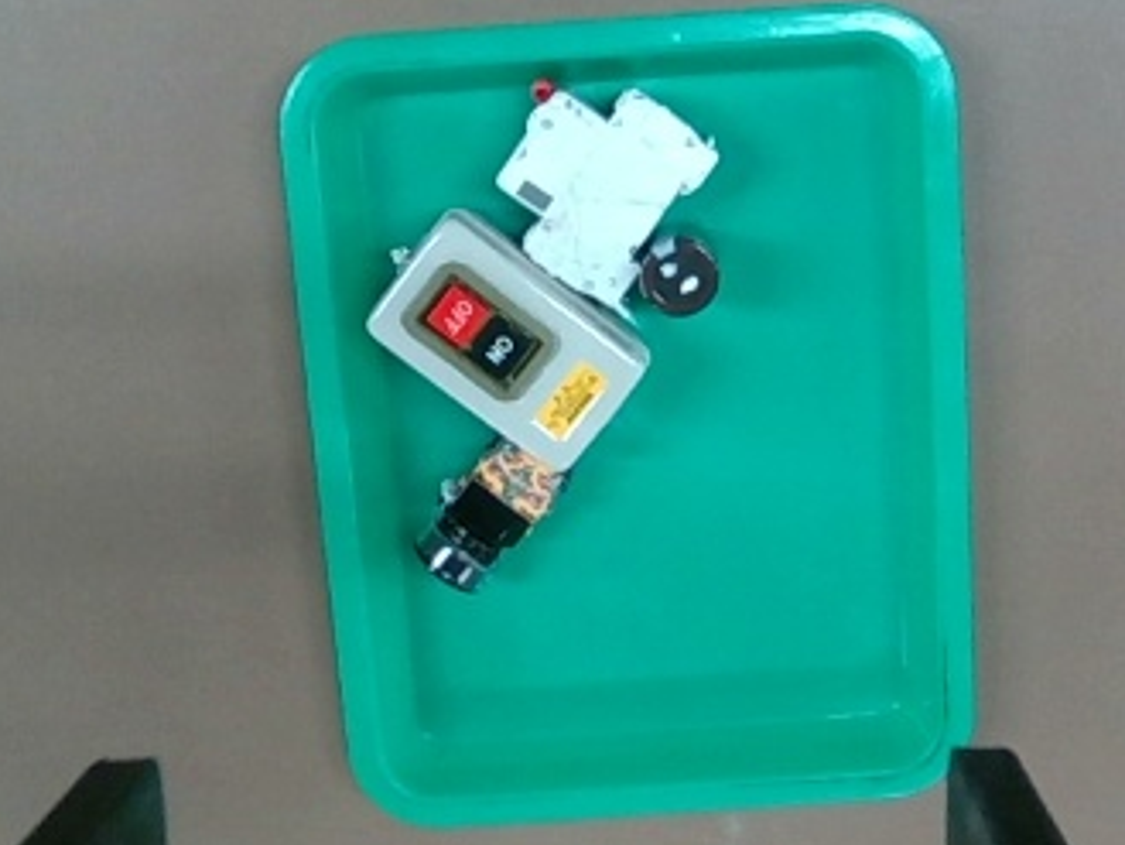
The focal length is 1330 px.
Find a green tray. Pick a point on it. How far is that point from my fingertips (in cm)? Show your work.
Where the fingertips would meet: pixel (563, 779), depth ≈ 16.4 cm
Green tray: pixel (730, 624), depth ≈ 57.6 cm
Forward = object depth − fingertip depth = 57.6 − 16.4 = 41.2 cm
Right of the fingertips ≈ 4.6 cm
Down from the fingertips ≈ 8.8 cm
Straight-line distance = √(forward² + right² + down²) = √(41.2² + 4.6² + 8.8²) = 42.4 cm
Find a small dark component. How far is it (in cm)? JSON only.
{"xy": [678, 282], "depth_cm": 49.9}
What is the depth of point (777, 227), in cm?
54.6
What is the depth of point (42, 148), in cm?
54.3
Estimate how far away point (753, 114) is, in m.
0.538
